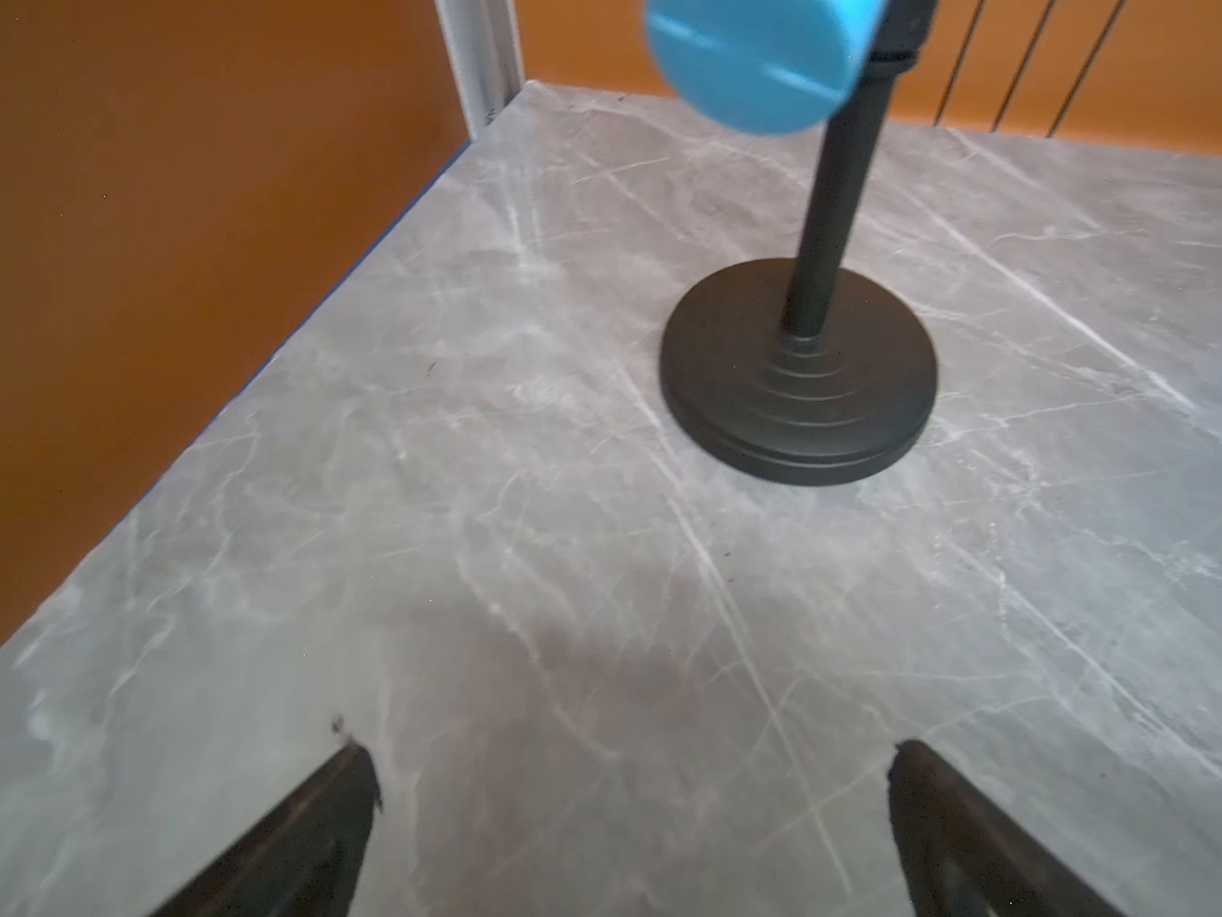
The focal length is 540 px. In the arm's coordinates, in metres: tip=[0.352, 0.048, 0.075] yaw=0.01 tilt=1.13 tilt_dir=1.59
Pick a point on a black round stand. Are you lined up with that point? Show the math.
Black round stand: pixel (798, 372)
Going straight down, the gripper lands at: (640, 822)
Offset right in the picture ≈ 0.063 m
Offset up in the picture ≈ 0.140 m
Picture right, in the arm's axes = (cos(yaw), sin(yaw)) = (cos(0.01), sin(0.01)) = (1.000, 0.010)
Picture up, in the arm's axes = (-sin(yaw), cos(yaw)) = (-0.010, 1.000)
Move = offset right · picture right + offset up · picture up = 0.063 · (1.000, 0.010) + 0.140 · (-0.010, 1.000) = (0.062, 0.141) m
Target = tip + move = (0.352, 0.048) + (0.062, 0.141) = (0.414, 0.189) m
Distance to move = √(0.062² + 0.141²) = 0.154 m
Lined up (within 0.02 m)? 0.154 ≥ 0.02, so no
